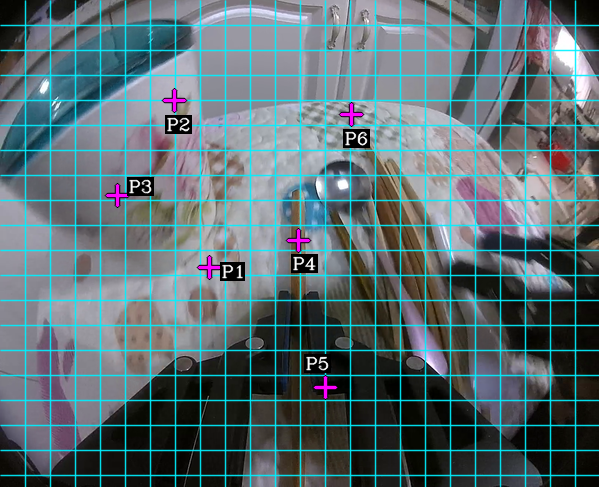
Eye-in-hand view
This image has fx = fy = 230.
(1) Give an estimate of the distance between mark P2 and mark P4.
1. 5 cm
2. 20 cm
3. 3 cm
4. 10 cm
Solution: 4.
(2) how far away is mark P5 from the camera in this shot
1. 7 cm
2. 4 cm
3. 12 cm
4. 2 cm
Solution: 1.
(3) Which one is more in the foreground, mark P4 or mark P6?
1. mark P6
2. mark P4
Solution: 2.
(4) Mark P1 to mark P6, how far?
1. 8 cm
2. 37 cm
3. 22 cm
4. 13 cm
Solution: 3.
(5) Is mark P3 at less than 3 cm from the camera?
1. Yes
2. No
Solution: 2.
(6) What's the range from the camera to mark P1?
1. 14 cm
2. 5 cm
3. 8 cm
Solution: 1.
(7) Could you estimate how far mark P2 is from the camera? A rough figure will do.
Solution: 7 cm.
